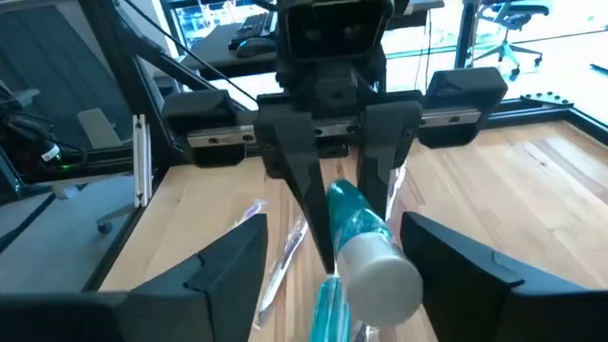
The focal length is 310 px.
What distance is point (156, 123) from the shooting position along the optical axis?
51.1 centimetres

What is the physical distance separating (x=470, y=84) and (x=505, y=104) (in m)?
0.503

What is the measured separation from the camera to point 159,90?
499mm

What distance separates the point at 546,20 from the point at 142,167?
362.9 cm

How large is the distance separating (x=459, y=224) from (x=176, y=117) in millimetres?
346

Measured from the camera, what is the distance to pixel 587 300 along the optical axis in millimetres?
43

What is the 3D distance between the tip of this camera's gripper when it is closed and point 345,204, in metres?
0.020

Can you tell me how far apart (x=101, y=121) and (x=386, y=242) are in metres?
1.272

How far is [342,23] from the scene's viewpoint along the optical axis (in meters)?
0.150

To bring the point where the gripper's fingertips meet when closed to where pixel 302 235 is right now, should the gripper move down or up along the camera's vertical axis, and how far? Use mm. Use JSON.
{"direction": "down", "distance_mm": 64}

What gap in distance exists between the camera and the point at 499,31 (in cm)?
280.4

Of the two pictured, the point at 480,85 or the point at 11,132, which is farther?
the point at 11,132

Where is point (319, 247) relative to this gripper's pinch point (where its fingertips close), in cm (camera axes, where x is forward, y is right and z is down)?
(4.0, -0.6, 1.9)

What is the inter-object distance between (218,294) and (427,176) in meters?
0.442

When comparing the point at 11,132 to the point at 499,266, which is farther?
the point at 11,132

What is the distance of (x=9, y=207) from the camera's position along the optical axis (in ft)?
6.445

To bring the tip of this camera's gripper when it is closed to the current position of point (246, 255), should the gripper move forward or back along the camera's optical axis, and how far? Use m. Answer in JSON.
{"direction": "back", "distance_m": 0.031}

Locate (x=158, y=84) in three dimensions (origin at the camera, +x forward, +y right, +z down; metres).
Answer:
(0.496, -0.248, -0.140)

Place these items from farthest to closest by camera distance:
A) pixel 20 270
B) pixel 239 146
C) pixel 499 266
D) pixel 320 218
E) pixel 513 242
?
pixel 20 270 > pixel 513 242 > pixel 239 146 > pixel 320 218 > pixel 499 266

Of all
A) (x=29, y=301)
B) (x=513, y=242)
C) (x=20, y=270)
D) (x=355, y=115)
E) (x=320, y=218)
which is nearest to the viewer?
(x=29, y=301)

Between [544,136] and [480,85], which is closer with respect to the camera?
[480,85]

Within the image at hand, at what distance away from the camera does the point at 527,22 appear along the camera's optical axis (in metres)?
2.563

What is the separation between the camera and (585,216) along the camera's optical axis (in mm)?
361

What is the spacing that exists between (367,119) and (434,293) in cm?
9.4

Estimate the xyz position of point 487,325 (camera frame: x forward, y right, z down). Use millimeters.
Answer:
(63, 37, 32)

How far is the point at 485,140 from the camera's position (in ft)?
1.684

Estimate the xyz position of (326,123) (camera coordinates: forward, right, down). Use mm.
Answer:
(175, 9, -27)
